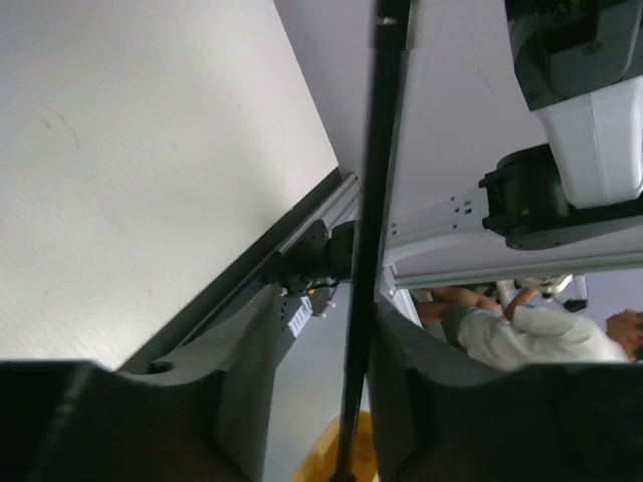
- distance camera the spot at pixel 154,140
(a) 46.8 centimeters (b) 87.6 centimeters
- (a)
- Would the spot at pixel 554,388 be more than 6.4 centimeters from the camera in this shot?
(a) Yes (b) No
- (b)
- Let me know the depth of the spot at pixel 430,303.
(a) 241.1 centimeters (b) 505.5 centimeters
- (a)
- Which one is farther, camera-wise: the spot at pixel 191,49 or the spot at pixel 414,390?
(a) the spot at pixel 191,49 (b) the spot at pixel 414,390
- (a)
- Can you tell how far the spot at pixel 552,159 is from the camera?
(a) 36.1 centimeters (b) 17.8 centimeters
- (a)
- Camera distance of the spot at pixel 192,260?
(a) 22.4 centimeters (b) 49.2 centimeters
- (b)
- In the actual world, the spot at pixel 552,159 is how far from the spot at pixel 554,388?
(a) 22.0 centimeters (b) 38.9 centimeters (c) 68.7 centimeters (d) 12.5 centimeters
- (b)
